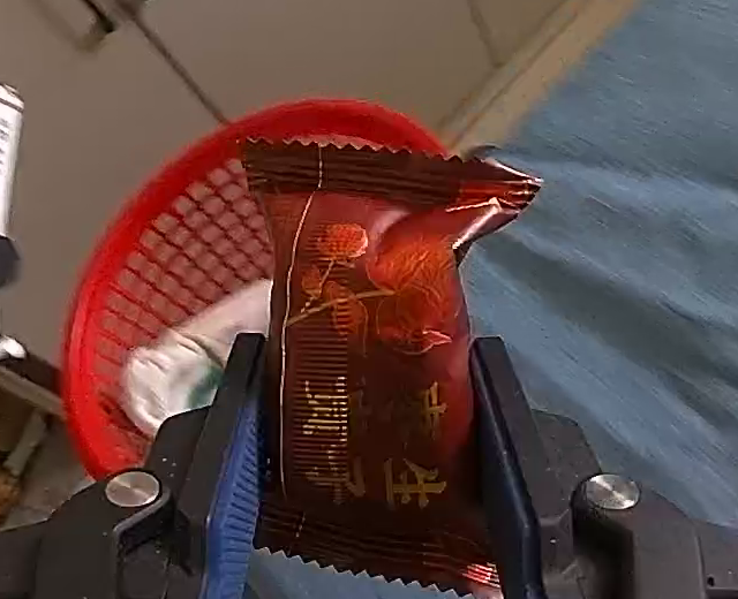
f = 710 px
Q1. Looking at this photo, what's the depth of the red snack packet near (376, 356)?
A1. about 10.1 centimetres

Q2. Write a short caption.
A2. A robot gripper grasping a small wrapped packet above a basket.

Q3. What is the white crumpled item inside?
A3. The white crumpled item is in the red basket.

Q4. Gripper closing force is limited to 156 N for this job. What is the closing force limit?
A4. 156 N

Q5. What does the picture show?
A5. A gripper with dark jaws holds a shiny dark red wrapped packet with gold characters, with a red mesh basket and blue cloth behind it.

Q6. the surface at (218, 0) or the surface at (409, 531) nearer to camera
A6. the surface at (409, 531)

